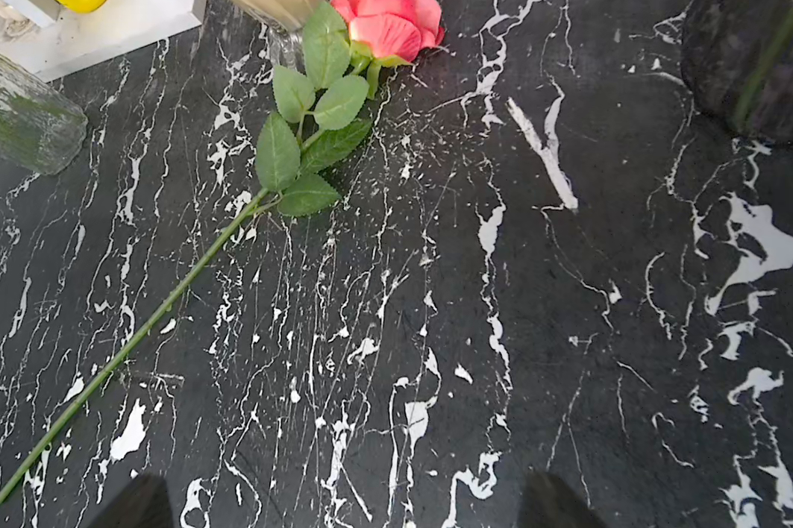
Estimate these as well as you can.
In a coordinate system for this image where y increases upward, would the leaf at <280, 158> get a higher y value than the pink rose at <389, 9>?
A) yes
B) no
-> B
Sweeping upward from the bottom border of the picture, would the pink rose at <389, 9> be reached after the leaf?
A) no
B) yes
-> B
